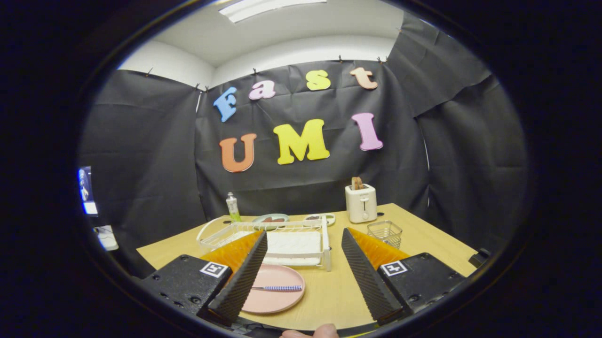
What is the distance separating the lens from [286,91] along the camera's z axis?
1037mm

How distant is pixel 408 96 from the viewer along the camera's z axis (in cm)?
81.9

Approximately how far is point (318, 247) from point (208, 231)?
0.575 m

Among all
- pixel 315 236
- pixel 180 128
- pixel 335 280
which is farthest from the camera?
pixel 180 128

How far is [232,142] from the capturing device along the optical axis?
1.060 m

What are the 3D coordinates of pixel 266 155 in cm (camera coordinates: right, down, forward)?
(-27.2, -14.4, 102.9)

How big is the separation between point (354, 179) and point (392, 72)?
1.190 meters

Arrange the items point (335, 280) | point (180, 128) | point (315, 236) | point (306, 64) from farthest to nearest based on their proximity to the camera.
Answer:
point (306, 64)
point (180, 128)
point (315, 236)
point (335, 280)

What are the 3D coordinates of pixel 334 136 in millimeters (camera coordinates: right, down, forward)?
(198, -286, 989)

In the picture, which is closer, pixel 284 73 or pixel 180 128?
pixel 180 128

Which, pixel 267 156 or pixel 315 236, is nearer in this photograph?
pixel 315 236

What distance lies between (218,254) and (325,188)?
3.002ft

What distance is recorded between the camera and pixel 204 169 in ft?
3.398

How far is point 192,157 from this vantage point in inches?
40.08

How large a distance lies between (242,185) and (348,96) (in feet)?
3.602

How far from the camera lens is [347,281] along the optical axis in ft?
0.763

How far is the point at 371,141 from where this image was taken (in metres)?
0.949

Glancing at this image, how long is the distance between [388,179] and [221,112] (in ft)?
4.840

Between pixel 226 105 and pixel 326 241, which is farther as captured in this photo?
pixel 226 105

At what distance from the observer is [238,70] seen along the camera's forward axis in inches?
45.91

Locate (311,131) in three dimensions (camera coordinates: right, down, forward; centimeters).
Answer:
(3.9, -32.6, 100.6)

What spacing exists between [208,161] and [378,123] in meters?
1.350

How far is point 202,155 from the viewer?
104.7cm
